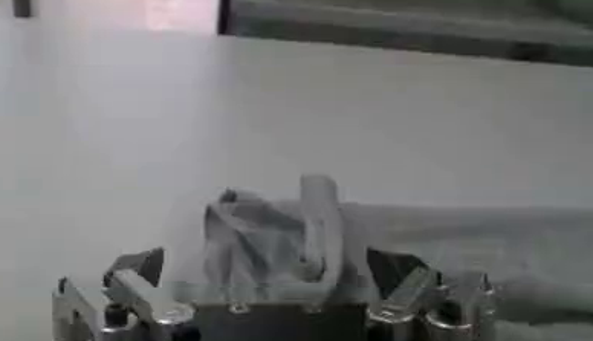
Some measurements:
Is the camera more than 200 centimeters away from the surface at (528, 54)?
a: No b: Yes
a: No
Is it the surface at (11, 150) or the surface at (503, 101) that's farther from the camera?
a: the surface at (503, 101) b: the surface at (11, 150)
a: the surface at (503, 101)
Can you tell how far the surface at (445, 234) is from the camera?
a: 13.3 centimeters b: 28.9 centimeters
b: 28.9 centimeters
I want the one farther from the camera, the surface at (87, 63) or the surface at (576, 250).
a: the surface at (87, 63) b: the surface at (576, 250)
a: the surface at (87, 63)
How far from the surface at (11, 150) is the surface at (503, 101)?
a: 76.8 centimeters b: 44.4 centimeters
b: 44.4 centimeters
